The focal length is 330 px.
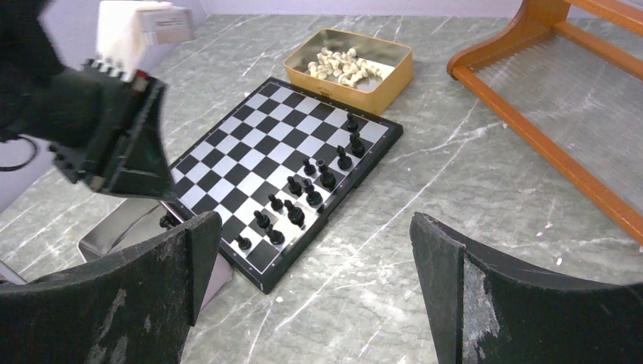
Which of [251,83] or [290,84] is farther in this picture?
[251,83]

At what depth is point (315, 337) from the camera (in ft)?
1.100

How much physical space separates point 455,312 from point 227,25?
88.4 centimetres

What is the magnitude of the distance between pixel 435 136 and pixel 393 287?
214 mm

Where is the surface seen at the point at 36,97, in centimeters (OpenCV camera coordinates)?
(-18.4, -5.2, 20.5)

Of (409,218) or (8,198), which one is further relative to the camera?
(8,198)

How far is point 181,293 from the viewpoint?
0.111m

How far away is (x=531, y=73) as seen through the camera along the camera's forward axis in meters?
0.469

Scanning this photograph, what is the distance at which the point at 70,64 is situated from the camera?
25.67 inches

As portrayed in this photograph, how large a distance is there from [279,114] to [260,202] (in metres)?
0.168

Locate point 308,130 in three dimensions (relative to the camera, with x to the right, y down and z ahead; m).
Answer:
(-0.028, -0.075, 0.493)

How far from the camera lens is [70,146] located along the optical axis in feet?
0.794

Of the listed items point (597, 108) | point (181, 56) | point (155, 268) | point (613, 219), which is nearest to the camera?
point (155, 268)

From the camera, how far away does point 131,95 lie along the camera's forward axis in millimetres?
240

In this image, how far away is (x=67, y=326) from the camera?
0.204 feet

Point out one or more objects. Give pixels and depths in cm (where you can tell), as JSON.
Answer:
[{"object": "chequered board", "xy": [250, 145], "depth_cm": 50.6}, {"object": "gold tin", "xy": [378, 84]}]

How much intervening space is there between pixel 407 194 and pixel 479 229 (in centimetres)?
9.1

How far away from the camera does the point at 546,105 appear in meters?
0.430
